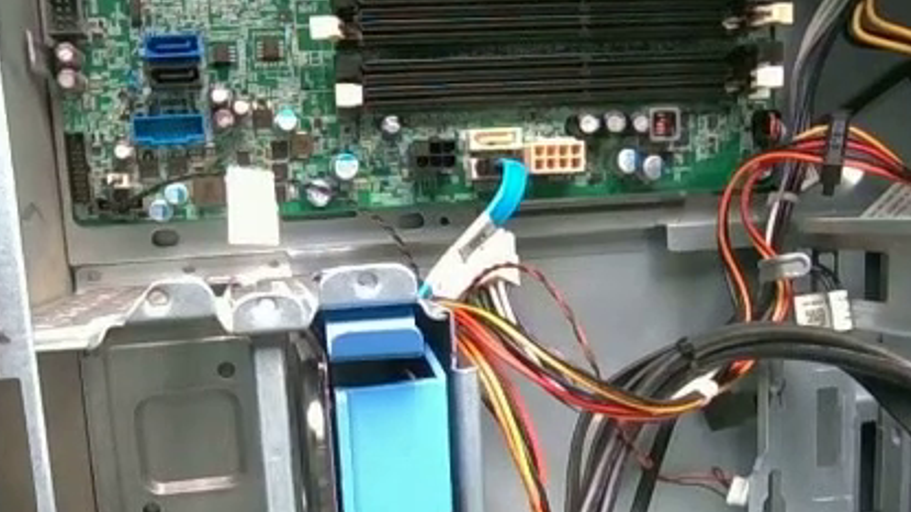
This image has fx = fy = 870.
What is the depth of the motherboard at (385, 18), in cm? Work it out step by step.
Real span: about 24.1 cm
Endpoints: (47, 18), (782, 18)
Span in the image = 782 - 47 = 735 px
Depth = focal length * real span / span in the image = 870 * 24.1 / 735 = 28.5 cm
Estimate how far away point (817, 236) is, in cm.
29.3
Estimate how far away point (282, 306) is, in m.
0.155
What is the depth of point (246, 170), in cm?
28.3
